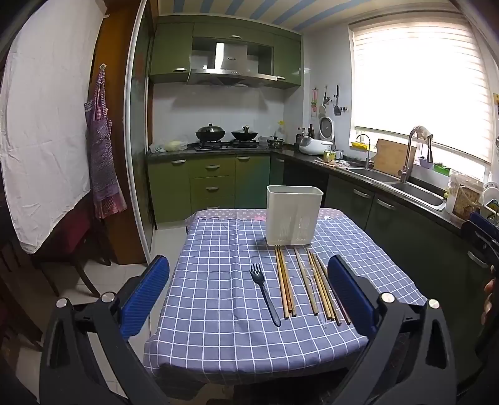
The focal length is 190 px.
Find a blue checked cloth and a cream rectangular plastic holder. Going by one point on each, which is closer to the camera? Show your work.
Blue checked cloth: pixel (217, 334), depth ≈ 26.9 cm
Cream rectangular plastic holder: pixel (293, 207), depth ≈ 47.8 cm
Compare the depths: 26.9 < 47.8
Closer: blue checked cloth
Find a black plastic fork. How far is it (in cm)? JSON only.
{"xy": [255, 269], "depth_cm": 43.5}
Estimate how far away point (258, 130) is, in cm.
241.7
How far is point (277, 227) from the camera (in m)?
0.503
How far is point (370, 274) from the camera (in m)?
0.393
